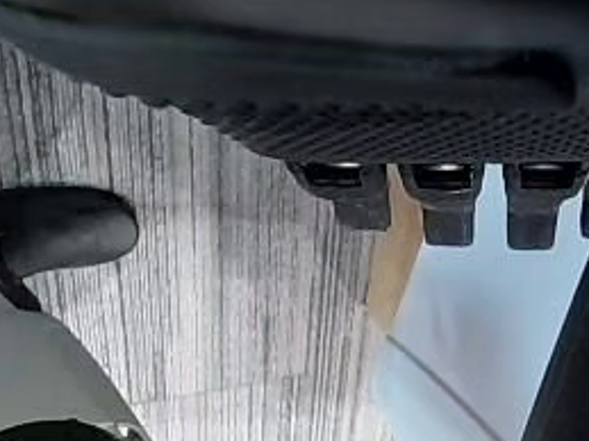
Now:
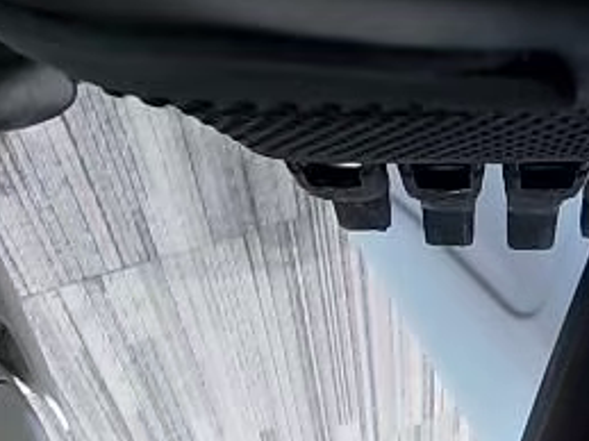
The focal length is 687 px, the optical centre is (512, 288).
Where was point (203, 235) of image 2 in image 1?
[213, 381]
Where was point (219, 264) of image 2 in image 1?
[220, 410]
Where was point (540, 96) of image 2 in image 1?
on the gripper
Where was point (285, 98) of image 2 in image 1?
on the gripper
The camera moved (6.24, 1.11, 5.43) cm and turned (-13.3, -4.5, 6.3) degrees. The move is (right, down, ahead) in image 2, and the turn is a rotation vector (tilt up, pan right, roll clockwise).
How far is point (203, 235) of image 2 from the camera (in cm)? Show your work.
In image 1: (213, 381)
Lens distortion: small
Corrected for the turn = (213, 381) rotated by (13.3, 4.5, -6.3) degrees = (280, 249)
Parallax in x = 280 - 203 = 77 px
Pixels from centre = 280 - 512 = -232 px
Depth = (focal length * move right - pixels from centre * move ahead) / parallax = (687 * 6.24 - (-232) * 5.43) / 77 = (4286.88 - (-1259.76)) / 77 = 5546.64 / 77 = 72.0 cm
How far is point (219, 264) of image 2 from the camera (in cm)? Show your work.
In image 1: (220, 410)
Lens distortion: small
Corrected for the turn = (220, 410) rotated by (13.3, 4.5, -6.3) degrees = (292, 275)
Parallax in x = 292 - 219 = 73 px
Pixels from centre = 292 - 512 = -220 px
Depth = (focal length * move right - pixels from centre * move ahead) / parallax = (687 * 6.24 - (-220) * 5.43) / 73 = (4286.88 - (-1194.6)) / 73 = 5481.48 / 73 = 75.1 cm
